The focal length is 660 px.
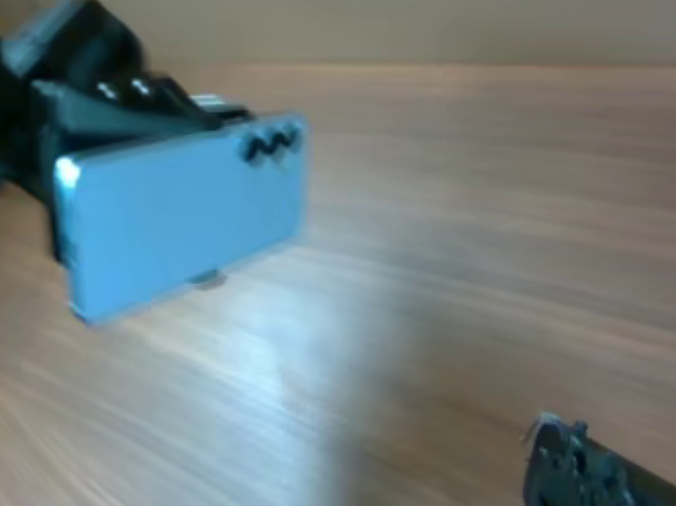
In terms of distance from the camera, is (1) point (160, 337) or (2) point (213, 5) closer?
(1) point (160, 337)

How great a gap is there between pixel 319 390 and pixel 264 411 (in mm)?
51

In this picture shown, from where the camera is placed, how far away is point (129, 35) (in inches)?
16.19

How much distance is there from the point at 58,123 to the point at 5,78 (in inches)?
2.86

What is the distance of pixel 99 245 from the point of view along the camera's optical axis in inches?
9.92

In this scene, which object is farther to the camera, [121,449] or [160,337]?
[160,337]

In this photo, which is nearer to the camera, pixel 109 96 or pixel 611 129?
pixel 109 96

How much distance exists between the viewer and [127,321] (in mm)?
675

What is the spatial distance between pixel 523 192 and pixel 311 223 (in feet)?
0.627

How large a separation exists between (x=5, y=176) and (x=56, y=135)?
0.087m

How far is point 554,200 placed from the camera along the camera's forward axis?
1.841ft

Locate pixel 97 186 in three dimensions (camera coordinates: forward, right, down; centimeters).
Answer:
(24.4, -9.3, -2.5)

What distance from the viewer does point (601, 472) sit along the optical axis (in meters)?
0.088

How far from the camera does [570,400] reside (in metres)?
0.476

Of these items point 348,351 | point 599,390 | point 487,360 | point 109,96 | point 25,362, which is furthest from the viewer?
point 25,362

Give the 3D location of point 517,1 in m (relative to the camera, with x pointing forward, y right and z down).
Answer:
(0.593, 0.151, -0.217)

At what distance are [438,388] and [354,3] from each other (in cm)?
39.2

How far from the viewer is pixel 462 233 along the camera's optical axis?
0.578 meters

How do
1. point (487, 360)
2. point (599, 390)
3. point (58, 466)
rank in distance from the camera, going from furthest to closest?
point (58, 466)
point (487, 360)
point (599, 390)

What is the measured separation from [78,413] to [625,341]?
0.478 meters

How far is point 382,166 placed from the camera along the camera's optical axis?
2.137 ft

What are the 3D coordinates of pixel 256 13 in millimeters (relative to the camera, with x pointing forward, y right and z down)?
(754, -95, -280)

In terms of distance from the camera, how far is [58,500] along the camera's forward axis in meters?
0.586
